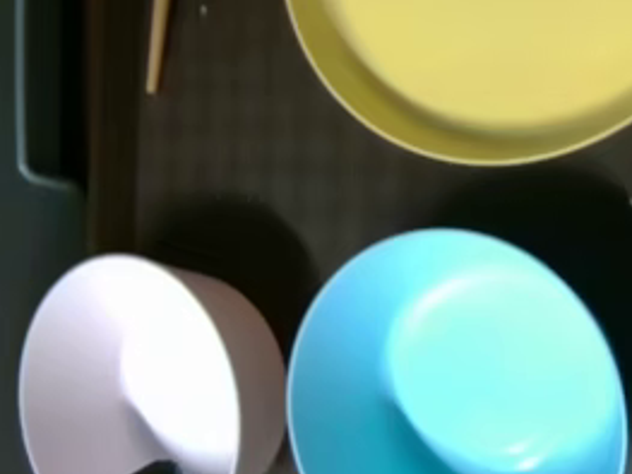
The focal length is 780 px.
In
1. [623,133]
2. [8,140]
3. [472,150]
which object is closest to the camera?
[623,133]

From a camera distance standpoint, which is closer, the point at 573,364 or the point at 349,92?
the point at 573,364

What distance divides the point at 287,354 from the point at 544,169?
0.449ft

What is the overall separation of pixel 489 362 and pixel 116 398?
0.601 ft

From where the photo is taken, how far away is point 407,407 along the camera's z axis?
30.1 centimetres

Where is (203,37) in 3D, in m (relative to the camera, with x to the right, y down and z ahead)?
(-0.048, -0.089, 0.366)

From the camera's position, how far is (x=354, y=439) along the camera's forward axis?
28.8 cm

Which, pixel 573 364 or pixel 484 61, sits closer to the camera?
pixel 573 364

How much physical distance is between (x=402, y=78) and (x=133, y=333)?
0.170 m

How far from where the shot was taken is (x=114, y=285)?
0.347 metres

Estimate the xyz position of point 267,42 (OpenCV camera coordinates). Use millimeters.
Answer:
(-19, -83, 346)

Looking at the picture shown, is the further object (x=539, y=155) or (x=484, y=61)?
(x=484, y=61)

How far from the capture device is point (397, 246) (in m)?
0.263

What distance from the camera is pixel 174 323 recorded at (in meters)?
0.367

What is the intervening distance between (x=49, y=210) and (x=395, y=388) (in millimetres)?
191

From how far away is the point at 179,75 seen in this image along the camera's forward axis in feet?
1.227

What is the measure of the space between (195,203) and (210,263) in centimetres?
2.8

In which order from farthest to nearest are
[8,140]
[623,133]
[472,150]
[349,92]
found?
[8,140], [349,92], [472,150], [623,133]

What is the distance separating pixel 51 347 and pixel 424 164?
7.05 inches

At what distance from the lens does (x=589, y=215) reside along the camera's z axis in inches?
10.42

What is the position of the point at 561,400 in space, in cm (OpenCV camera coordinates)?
(8.7, 5.9, 26.8)

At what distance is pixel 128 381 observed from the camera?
15.09 inches

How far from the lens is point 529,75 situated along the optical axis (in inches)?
10.88
